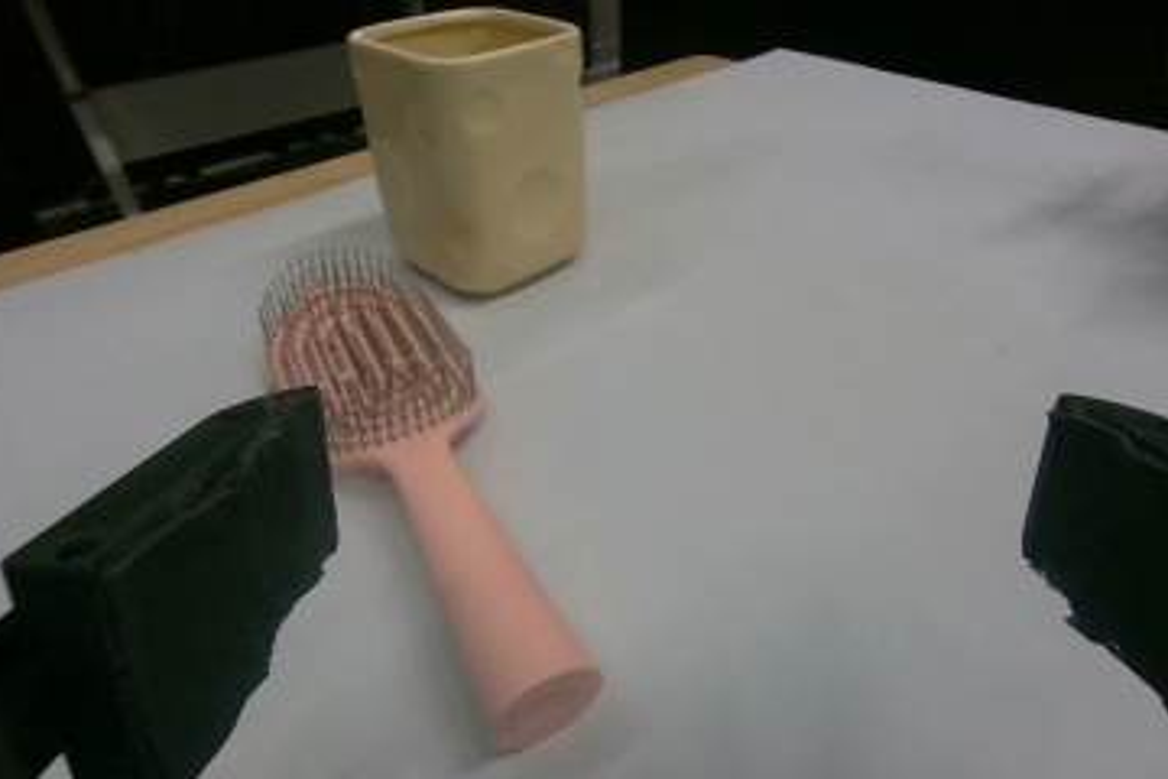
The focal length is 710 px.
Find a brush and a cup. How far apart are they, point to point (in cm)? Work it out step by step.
Brush: pixel (361, 342), depth ≈ 29.4 cm
Cup: pixel (468, 73), depth ≈ 27.3 cm
Offset in the image plane ≈ 11.4 cm
Depth offset = 29.4 − 27.3 = 2.1 cm
Total distance = √(offset in the image plane² + depth offset²) = √(11.4² + 2.1²) = 11.6 cm
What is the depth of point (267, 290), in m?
0.35
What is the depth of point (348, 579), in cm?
21.7
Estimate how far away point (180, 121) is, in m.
1.50
